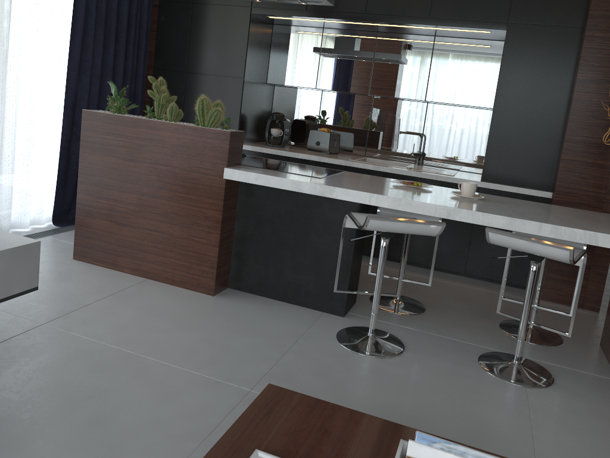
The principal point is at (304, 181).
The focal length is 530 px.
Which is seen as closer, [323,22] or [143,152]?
[143,152]

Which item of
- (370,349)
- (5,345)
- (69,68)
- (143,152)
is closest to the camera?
(5,345)

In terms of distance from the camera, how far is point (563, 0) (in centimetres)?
366

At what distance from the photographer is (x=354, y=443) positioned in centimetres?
131

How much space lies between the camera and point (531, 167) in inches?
151

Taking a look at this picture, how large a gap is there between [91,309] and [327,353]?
122cm

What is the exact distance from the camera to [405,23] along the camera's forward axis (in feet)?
13.2

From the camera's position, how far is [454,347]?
277 cm

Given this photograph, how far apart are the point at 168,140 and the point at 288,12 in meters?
1.84

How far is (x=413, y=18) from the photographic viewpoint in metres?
4.01

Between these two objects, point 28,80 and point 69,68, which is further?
point 69,68

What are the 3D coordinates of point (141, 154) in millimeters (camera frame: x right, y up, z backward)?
(-975, 162, -3139)

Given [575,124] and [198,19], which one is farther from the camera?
[198,19]

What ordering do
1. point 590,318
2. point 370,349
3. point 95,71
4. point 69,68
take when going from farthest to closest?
point 95,71
point 69,68
point 590,318
point 370,349

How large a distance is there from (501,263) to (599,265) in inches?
25.3

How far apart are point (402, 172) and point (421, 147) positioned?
0.72m

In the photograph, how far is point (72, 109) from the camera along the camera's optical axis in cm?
406

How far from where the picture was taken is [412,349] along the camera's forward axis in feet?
8.82

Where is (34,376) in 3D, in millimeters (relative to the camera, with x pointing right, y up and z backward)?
(-1043, -749, -2032)

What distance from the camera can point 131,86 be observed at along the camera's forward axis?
4.68 m

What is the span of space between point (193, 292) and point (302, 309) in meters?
0.64

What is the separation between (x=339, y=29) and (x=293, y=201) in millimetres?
2254

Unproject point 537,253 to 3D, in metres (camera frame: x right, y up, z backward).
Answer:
(1.03, -0.31, -2.32)
